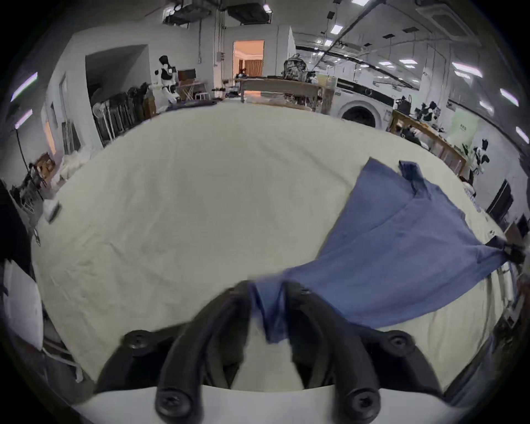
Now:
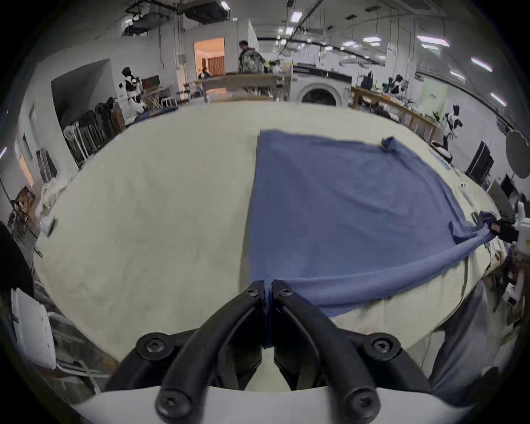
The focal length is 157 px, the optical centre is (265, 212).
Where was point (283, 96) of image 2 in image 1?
[322, 109]
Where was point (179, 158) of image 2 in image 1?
[218, 164]
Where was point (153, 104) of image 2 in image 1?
[187, 97]
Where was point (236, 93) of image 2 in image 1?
[274, 99]
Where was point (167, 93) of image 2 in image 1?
[202, 88]
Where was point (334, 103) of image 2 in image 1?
[373, 124]
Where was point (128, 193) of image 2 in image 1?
[148, 199]
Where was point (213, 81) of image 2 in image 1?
[253, 82]
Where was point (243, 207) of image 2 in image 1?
[310, 256]
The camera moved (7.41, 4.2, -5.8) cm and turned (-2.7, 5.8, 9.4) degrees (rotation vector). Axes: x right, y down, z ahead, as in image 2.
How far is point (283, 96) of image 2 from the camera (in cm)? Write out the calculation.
In image 1: (322, 109)
Lens distortion: too large to triangulate
Estimated depth ≈ 135.6 cm
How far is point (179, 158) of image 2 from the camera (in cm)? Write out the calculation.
In image 1: (218, 164)
Lens distortion: too large to triangulate
Estimated depth ≈ 32.3 cm
